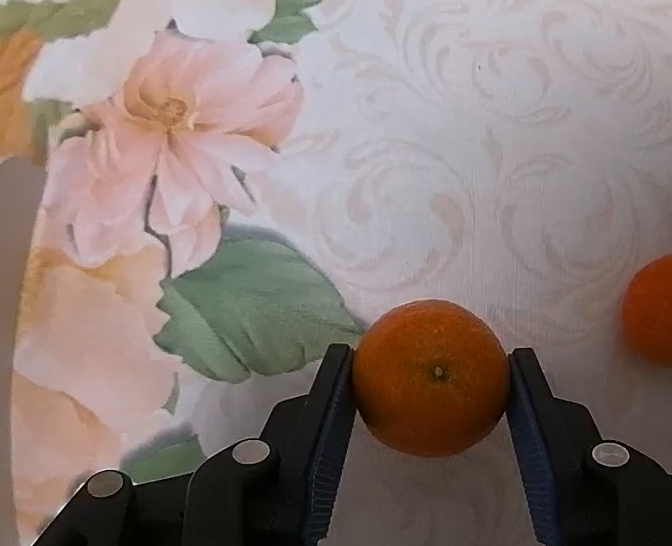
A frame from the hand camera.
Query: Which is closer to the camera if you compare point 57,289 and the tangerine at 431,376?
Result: the tangerine at 431,376
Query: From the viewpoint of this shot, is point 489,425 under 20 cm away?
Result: yes
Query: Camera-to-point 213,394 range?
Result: 14.8 cm
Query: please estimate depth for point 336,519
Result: 13.7 cm
